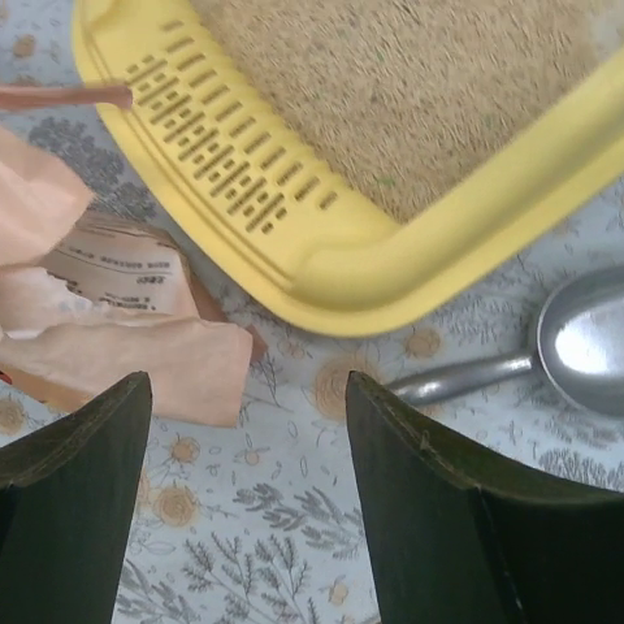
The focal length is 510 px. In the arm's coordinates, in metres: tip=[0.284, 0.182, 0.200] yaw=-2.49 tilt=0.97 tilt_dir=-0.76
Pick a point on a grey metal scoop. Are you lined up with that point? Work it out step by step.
Grey metal scoop: at (599, 332)
Spot straight below the gripper: (319, 369)
Offset right in the picture ≈ 0.165 m
Offset up in the picture ≈ 0.022 m
Picture right, in the arm's axes = (cos(yaw), sin(yaw)) = (cos(-2.49), sin(-2.49)) = (-0.795, -0.606)
Picture up, in the arm's axes = (-sin(yaw), cos(yaw)) = (0.606, -0.795)
Move = offset right · picture right + offset up · picture up = 0.165 · (-0.795, -0.606) + 0.022 · (0.606, -0.795) = (-0.118, -0.117) m
Target = tip + move = (0.284, 0.182) + (-0.118, -0.117) = (0.166, 0.065) m
Distance to move = √((-0.118)² + (-0.117)²) = 0.166 m
Lined up (within 0.02 m)? 0.166 ≥ 0.02, so no
